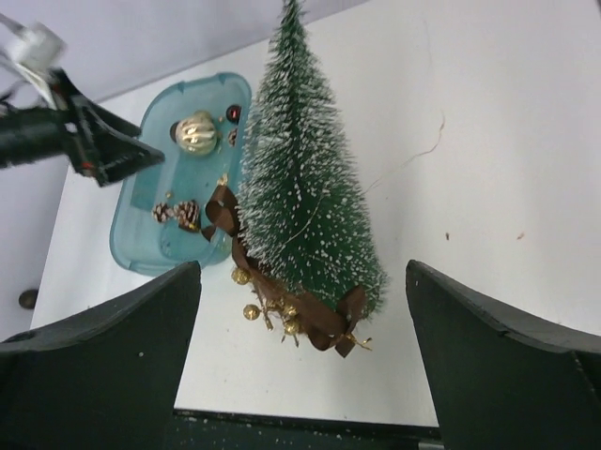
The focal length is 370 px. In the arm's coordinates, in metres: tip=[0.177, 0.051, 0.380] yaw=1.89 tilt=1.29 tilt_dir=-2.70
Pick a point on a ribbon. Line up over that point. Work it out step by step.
Ribbon: pixel (329, 328)
Where the gripper would land: (428, 338)
Error right in the image ≈ -0.046 m
Error up in the image ≈ -0.007 m (measured in the arm's xy plane; from this camera angle, the point appears above the landing spot)
Image right, in the arm's axes = (cos(yaw), sin(yaw)) = (cos(1.89), sin(1.89)) = (-0.314, 0.949)
Image up, in the arm's axes = (-sin(yaw), cos(yaw)) = (-0.949, -0.314)
Move = error right × image right + error up × image up = -0.046 × (-0.314, 0.949) + (-0.007) × (-0.949, -0.314) = (0.021, -0.041) m
New position = tip + move = (0.177, 0.051) + (0.021, -0.041) = (0.198, 0.010) m
Distance to move = √(0.021² + (-0.041)²) = 0.046 m
Lined up before the move (within 0.02 m)? 0.046 ≥ 0.02, so no
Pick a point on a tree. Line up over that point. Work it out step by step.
Tree: pixel (301, 199)
Where the gripper would land: (428, 338)
Error right in the image ≈ -0.025 m
Error up in the image ≈ 0.061 m
Image right, in the arm's axes = (cos(yaw), sin(yaw)) = (cos(1.89), sin(1.89)) = (-0.314, 0.949)
Image up, in the arm's axes = (-sin(yaw), cos(yaw)) = (-0.949, -0.314)
Move = error right × image right + error up × image up = -0.025 × (-0.314, 0.949) + 0.061 × (-0.949, -0.314) = (-0.050, -0.043) m
New position = tip + move = (0.177, 0.051) + (-0.050, -0.043) = (0.127, 0.008) m
Distance to move = √((-0.050)² + (-0.043)²) = 0.066 m
Lined up before the move (within 0.02 m)? 0.066 ≥ 0.02, so no
